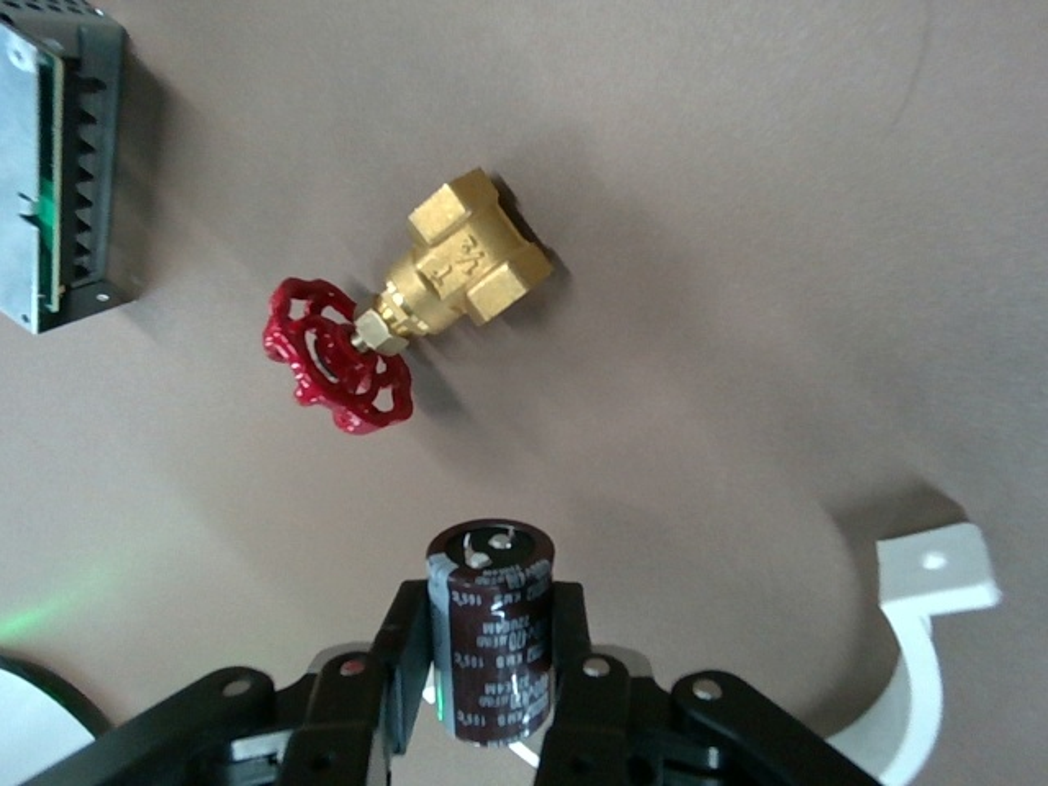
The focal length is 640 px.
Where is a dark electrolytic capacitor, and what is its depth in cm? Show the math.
Pixel: (488, 564)
Endpoints: (490, 519), (490, 745)
Apparent size = 745 - 519 = 226 px
Physical size ~ 5.3 cm
Distance = focal length * physical size / apparent size = 640 * 5.3 / 226 = 15.0 cm
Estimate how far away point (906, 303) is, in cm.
15.1
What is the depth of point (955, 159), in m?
0.135
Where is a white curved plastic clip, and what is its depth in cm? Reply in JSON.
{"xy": [937, 572], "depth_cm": 15.8}
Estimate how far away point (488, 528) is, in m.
0.161
